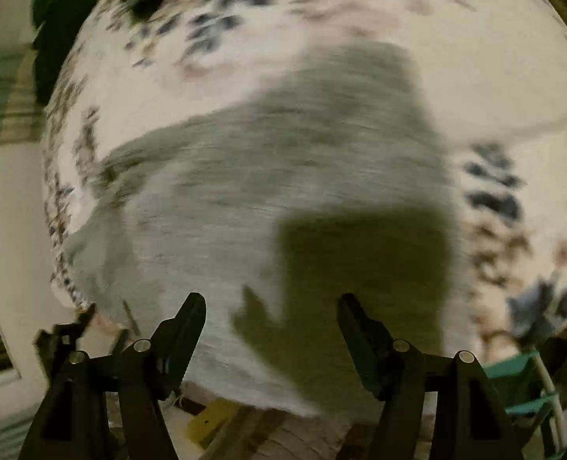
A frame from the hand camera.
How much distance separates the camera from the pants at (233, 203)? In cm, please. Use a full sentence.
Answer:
The pants at (233, 203) lies at roughly 13.5 centimeters from the camera.
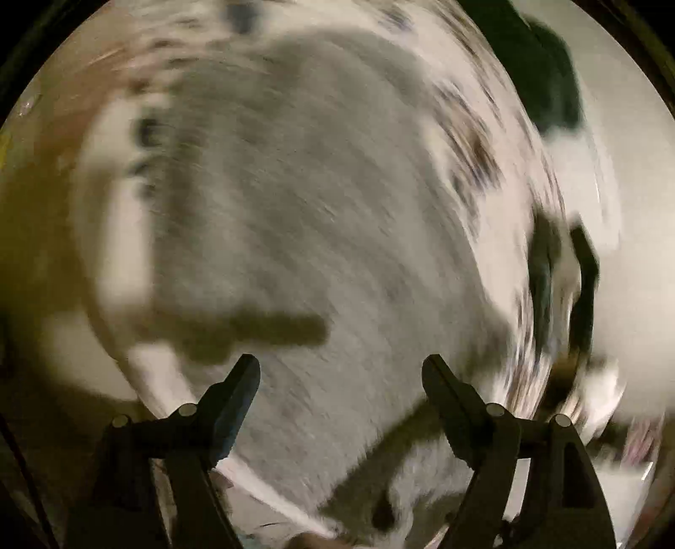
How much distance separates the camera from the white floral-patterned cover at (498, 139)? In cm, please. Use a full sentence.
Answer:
The white floral-patterned cover at (498, 139) lies at roughly 40.0 centimeters from the camera.
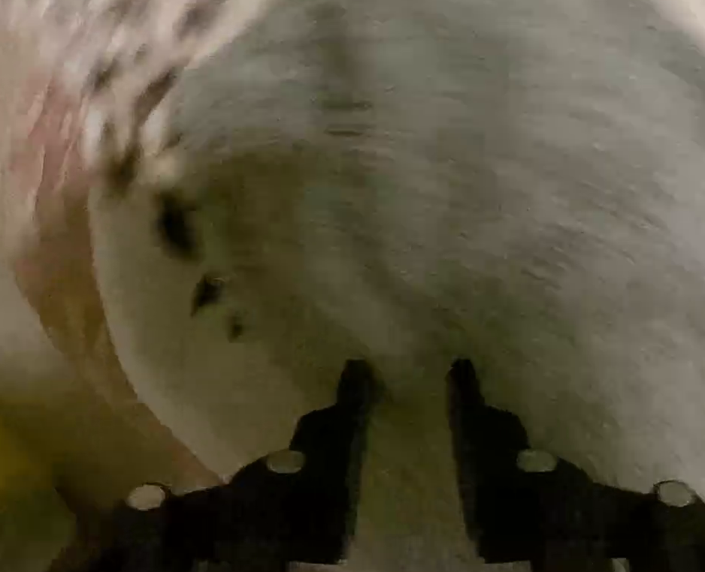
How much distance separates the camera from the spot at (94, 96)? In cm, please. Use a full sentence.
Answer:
The spot at (94, 96) lies at roughly 18.1 centimeters from the camera.
